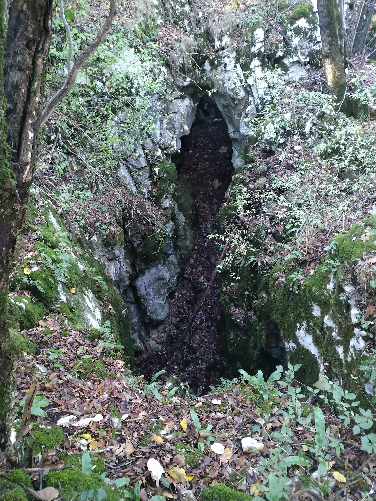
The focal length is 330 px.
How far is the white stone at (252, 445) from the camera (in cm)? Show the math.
Edges: (241, 444), (264, 444)
Real span ≈ 12.7 cm
Span in pixels = 264 − 241 = 23 px
Depth = focal length × real span / span in pixels = 330 × 12.7 / 23 = 182.2 cm
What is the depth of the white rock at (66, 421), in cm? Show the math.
Edges: (56, 422), (77, 417)
Real span ≈ 12.5 cm
Span in pixels = √((77 − 56)² + (422 − 417)²) = 22 px
Depth = focal length × real span / span in pixels = 330 × 12.5 / 22 = 187.5 cm
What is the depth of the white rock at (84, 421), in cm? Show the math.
Edges: (74, 423), (91, 421)
Real span ≈ 9.9 cm
Span in pixels = √((91 − 74)² + (423 − 421)²) = 17 px
Depth = focal length × real span / span in pixels = 330 × 9.9 / 17 = 192.2 cm
